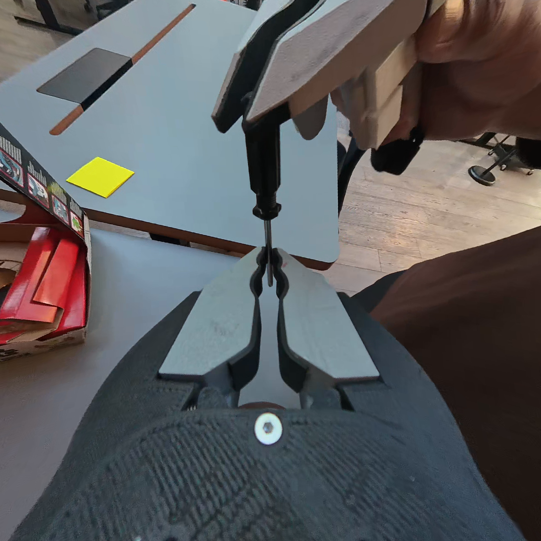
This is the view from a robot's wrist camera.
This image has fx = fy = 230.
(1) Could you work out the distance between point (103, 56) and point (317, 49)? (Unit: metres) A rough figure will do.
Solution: Roughly 0.87 metres in a straight line.
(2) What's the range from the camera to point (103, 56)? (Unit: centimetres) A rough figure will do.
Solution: Roughly 61 centimetres.
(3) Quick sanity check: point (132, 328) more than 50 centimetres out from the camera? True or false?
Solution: false
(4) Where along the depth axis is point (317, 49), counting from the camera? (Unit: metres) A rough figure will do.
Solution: The depth is 0.07 metres.
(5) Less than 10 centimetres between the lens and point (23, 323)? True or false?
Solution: false
